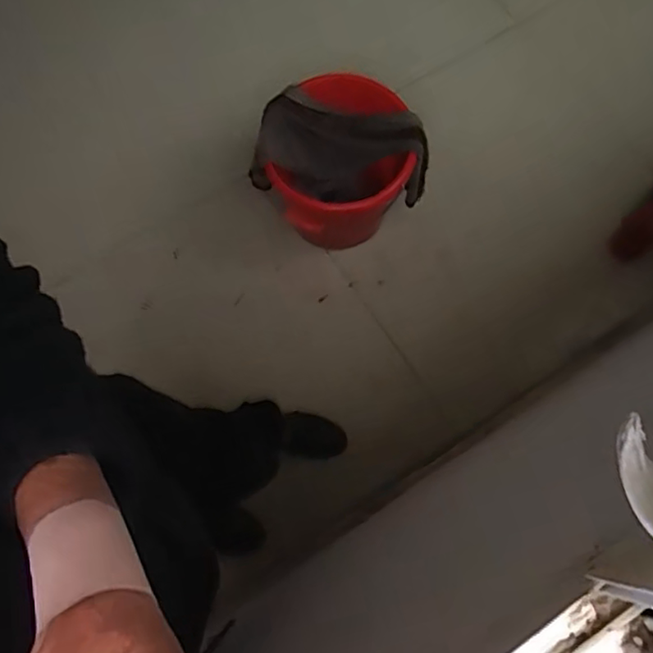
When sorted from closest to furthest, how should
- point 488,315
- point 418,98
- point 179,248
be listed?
1. point 179,248
2. point 488,315
3. point 418,98

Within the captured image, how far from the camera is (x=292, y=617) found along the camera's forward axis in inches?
37.04

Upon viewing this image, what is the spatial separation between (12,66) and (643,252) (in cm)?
146.5

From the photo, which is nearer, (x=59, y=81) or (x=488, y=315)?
(x=59, y=81)

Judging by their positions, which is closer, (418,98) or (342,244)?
(342,244)

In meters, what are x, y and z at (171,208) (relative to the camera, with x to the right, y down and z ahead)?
(-0.341, -0.258, 1.299)

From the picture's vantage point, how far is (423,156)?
117.5 cm

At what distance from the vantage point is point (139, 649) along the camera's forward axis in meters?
0.19

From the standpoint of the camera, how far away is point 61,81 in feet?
4.01

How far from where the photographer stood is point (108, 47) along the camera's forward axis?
111.7 cm

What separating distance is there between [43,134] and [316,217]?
27.22 inches

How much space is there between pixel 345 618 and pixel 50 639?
78.7 cm

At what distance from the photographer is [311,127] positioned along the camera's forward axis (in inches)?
44.48

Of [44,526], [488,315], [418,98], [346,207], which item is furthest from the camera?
[418,98]

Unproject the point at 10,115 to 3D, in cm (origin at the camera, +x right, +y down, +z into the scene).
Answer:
(-67.5, -45.1, 126.3)

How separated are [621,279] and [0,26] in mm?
1448

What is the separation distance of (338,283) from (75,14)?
0.73m

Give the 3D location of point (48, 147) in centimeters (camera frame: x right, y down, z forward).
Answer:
(-65.1, -42.0, 138.6)

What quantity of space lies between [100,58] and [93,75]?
2.62 inches

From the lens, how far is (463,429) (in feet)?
4.09

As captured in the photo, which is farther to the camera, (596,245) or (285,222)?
(596,245)

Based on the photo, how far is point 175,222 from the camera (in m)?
1.28

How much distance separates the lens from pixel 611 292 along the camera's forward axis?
1457 mm
